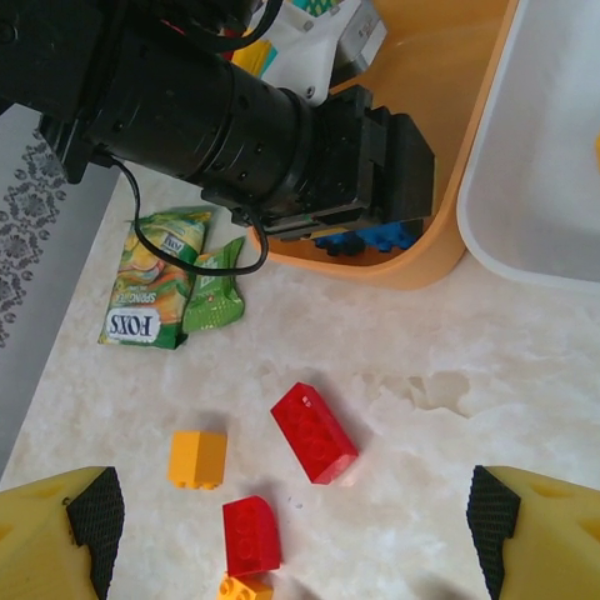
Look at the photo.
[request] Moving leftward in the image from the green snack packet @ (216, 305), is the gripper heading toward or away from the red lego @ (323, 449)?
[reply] away from
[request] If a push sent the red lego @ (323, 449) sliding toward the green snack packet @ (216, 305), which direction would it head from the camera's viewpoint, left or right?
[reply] left
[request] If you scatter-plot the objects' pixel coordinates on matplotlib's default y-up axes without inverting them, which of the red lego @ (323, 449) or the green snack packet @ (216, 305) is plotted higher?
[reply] the red lego
